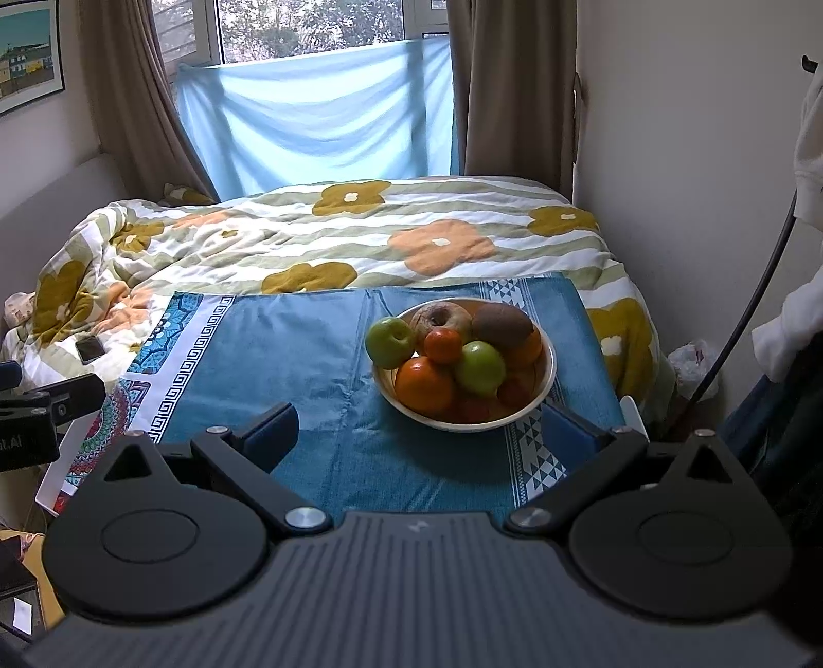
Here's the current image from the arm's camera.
- The tangerine @ (424, 386): how wide?
- Around 0.061 m
- From the camera, how far is the tangerine @ (424, 386)?
- Around 0.358 m
- Given the bowl and the white plastic bag @ (693, 360), return the one farther from the camera.
- The white plastic bag
